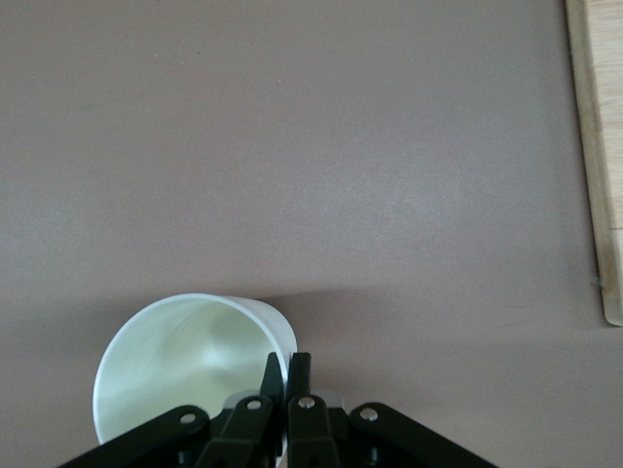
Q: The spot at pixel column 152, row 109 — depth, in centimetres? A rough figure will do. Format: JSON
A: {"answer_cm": 23}
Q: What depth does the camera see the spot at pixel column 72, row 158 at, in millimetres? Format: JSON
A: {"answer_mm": 225}
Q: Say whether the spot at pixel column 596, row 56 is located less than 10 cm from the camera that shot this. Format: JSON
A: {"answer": false}
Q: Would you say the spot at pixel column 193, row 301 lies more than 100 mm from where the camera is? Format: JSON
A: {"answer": true}
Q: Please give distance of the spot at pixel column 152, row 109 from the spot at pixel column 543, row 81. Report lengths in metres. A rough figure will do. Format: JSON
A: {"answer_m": 0.24}
